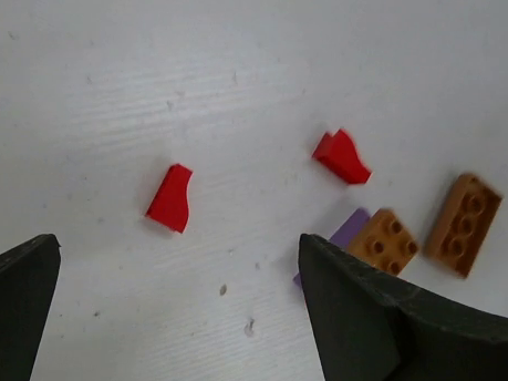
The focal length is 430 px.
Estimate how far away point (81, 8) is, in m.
0.225
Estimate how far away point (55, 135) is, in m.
0.221
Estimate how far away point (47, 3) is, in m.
0.220
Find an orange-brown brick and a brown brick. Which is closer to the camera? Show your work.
Orange-brown brick: at (384, 239), depth: about 24.1 cm
Brown brick: at (464, 216), depth: about 28.1 cm
Compare the depths: 24.1 < 28.1
Answer: orange-brown brick
